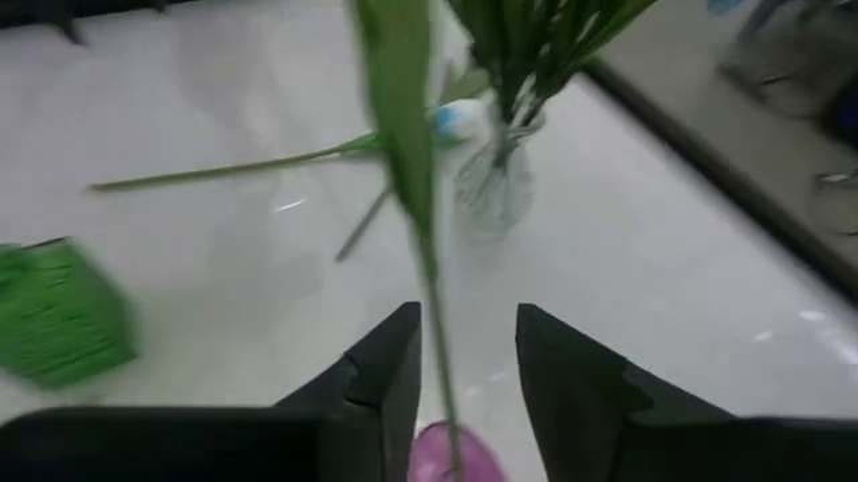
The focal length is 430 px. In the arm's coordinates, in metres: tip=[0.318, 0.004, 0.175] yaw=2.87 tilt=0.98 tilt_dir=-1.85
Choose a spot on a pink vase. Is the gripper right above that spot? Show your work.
Pink vase: pixel (431, 449)
Where the gripper would land: (449, 424)
Gap right in the image: about -0.008 m
Gap up in the image: about -0.012 m
Image right, in the arm's axes = (cos(yaw), sin(yaw)) = (cos(2.87), sin(2.87)) = (-0.963, 0.268)
Image up, in the arm's axes = (-sin(yaw), cos(yaw)) = (-0.268, -0.963)
Move = gap right * image right + gap up * image up = -0.008 * (-0.963, 0.268) + (-0.012) * (-0.268, -0.963) = (0.011, 0.009) m
Goal = tip + move = (0.318, 0.004) + (0.011, 0.009) = (0.329, 0.013) m
Distance to move = sqrt(0.011^2 + 0.009^2) = 0.014 m
Lined up (within 0.02 m)? 0.014 < 0.02, so yes
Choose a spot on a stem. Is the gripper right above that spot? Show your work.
Stem: pixel (201, 174)
Where the gripper would land: (449, 424)
Gap right in the image: about -0.202 m
Gap up in the image: about 0.208 m
Image right, in the arm's axes = (cos(yaw), sin(yaw)) = (cos(2.87), sin(2.87)) = (-0.963, 0.268)
Image up, in the arm's axes = (-sin(yaw), cos(yaw)) = (-0.268, -0.963)
Move = gap right * image right + gap up * image up = -0.202 * (-0.963, 0.268) + 0.208 * (-0.268, -0.963) = (0.139, -0.254) m
Goal = tip + move = (0.318, 0.004) + (0.139, -0.254) = (0.457, -0.250) m
Distance to move = sqrt(0.139^2 + (-0.254)^2) = 0.290 m
Lined up (within 0.02 m)? 0.290 >= 0.02, so no
